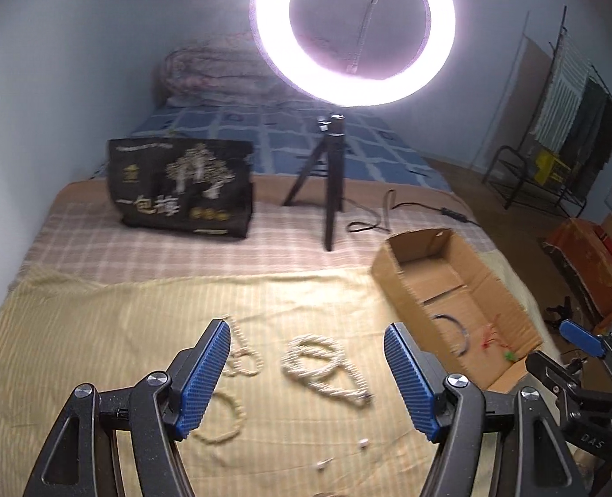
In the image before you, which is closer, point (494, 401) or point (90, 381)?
point (494, 401)

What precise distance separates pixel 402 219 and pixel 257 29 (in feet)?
1.39

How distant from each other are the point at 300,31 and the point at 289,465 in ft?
1.49

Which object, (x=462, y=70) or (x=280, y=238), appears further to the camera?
(x=462, y=70)

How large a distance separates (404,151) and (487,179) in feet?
4.29

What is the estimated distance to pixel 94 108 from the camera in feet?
1.51

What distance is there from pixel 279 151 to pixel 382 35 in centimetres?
46.1

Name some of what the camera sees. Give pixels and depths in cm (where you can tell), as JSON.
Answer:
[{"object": "yellow striped blanket", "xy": [82, 330], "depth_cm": 23.8}, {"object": "pearl necklace coil", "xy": [323, 365]}, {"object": "ring light tripod", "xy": [332, 174]}]

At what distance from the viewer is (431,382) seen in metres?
0.07

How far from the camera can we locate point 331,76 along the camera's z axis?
0.951 ft

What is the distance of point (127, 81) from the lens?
59.1cm

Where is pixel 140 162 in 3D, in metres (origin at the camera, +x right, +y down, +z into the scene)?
(-0.237, -0.126, 0.327)

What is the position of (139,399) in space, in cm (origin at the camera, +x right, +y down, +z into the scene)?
(-4.9, 4.4, 6.0)

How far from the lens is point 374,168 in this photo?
0.71 meters

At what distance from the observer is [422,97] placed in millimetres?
1486

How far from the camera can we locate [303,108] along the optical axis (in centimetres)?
101.9

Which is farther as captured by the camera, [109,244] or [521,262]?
[521,262]

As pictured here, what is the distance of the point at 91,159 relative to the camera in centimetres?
50.3
